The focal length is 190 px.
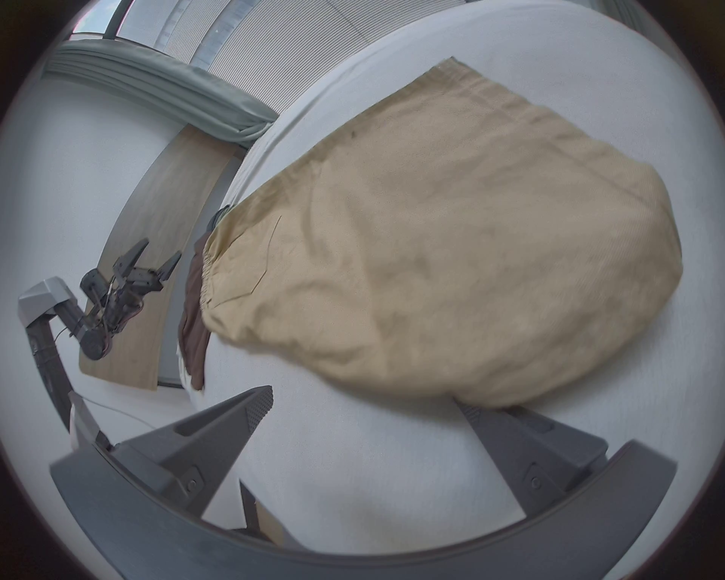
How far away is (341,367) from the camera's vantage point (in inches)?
4.52

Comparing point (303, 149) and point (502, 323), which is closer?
point (502, 323)

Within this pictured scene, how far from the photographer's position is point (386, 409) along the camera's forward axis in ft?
0.30

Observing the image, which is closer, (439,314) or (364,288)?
(439,314)

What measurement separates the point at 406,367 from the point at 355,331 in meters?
0.04

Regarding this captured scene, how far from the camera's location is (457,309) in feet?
0.28

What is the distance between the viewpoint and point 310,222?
191 millimetres

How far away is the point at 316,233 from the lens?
0.18m

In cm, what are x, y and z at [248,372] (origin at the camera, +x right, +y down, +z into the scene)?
(-13.1, 9.4, 19.6)

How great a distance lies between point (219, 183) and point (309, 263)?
48.12 inches

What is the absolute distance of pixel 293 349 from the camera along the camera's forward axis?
0.439ft

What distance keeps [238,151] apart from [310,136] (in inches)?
46.70

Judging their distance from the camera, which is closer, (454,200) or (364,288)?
(454,200)

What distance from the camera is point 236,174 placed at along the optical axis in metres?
0.86

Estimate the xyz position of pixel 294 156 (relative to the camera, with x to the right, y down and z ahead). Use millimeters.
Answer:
(-122, -243, 301)

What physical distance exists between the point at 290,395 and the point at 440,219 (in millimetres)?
164

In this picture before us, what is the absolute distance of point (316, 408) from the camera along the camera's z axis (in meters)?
0.12

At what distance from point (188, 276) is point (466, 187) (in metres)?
0.65

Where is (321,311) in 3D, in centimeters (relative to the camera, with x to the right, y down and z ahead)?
(-2.8, 1.4, 13.3)

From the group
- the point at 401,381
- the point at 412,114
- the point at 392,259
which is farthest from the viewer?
the point at 412,114

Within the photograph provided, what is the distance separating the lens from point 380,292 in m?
0.12

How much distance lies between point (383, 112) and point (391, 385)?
24.6cm

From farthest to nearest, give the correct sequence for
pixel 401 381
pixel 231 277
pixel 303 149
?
pixel 303 149
pixel 231 277
pixel 401 381
